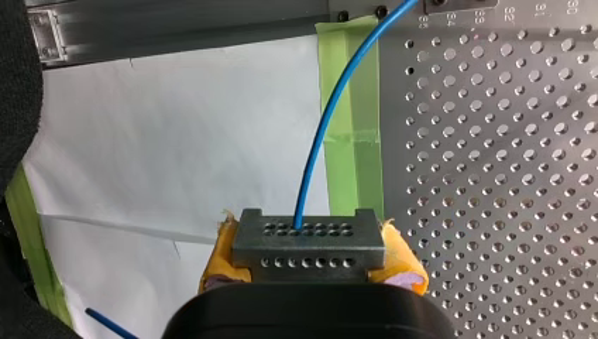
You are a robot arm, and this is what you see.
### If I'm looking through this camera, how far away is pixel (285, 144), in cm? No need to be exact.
around 39cm

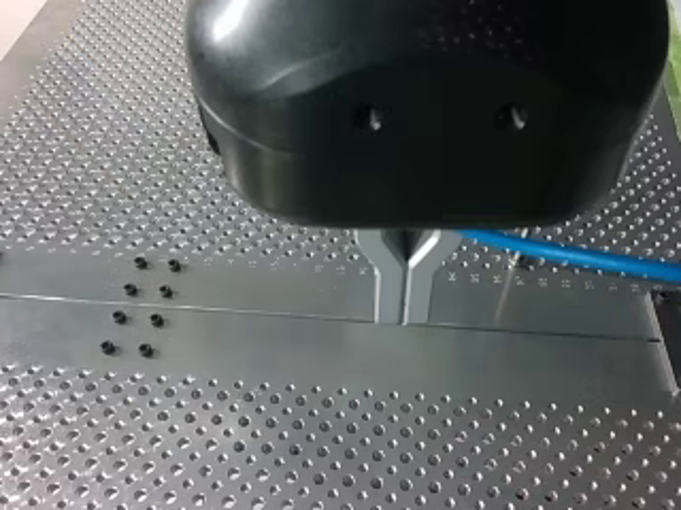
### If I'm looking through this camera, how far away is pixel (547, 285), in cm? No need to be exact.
around 57cm

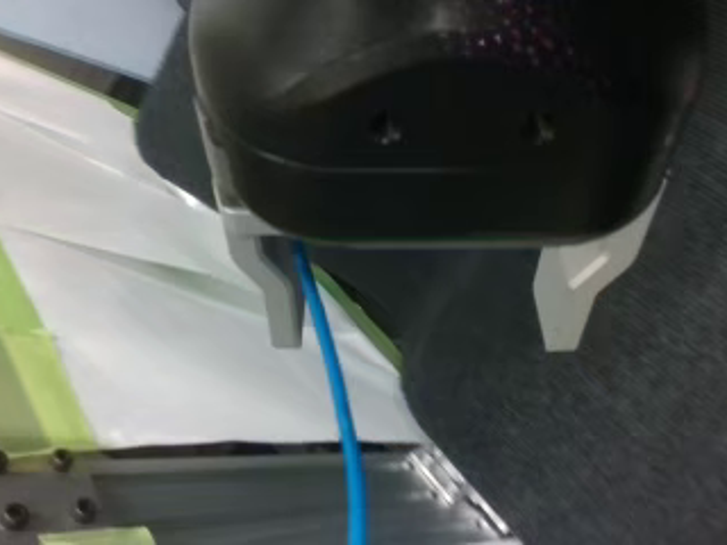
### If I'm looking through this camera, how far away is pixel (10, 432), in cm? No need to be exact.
around 31cm

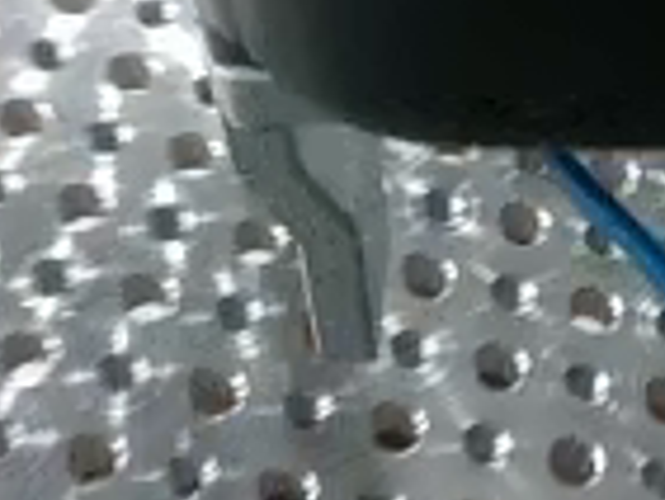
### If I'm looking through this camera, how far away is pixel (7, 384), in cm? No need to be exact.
around 22cm

